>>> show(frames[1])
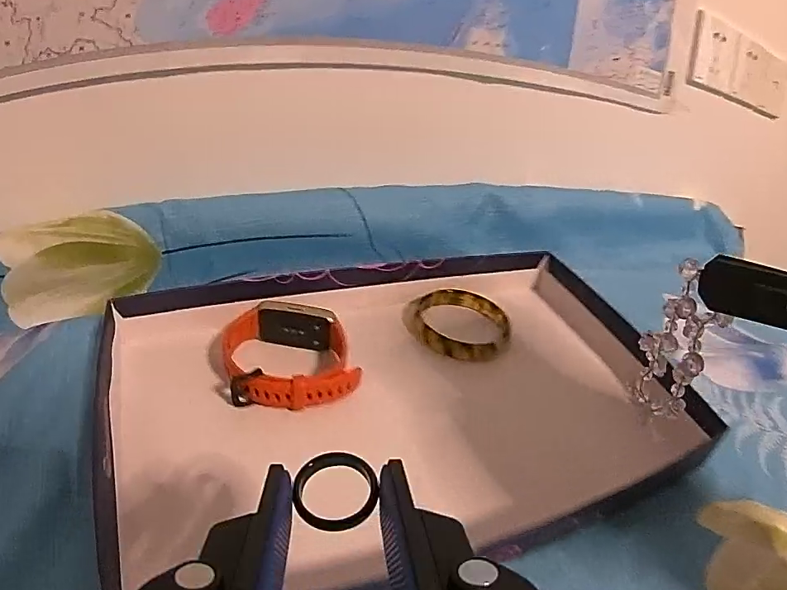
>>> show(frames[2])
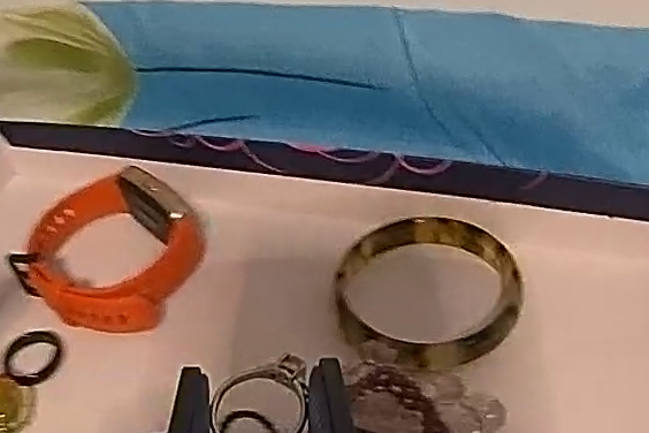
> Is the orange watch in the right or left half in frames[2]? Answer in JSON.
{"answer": "left"}
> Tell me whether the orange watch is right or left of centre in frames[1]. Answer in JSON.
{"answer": "left"}
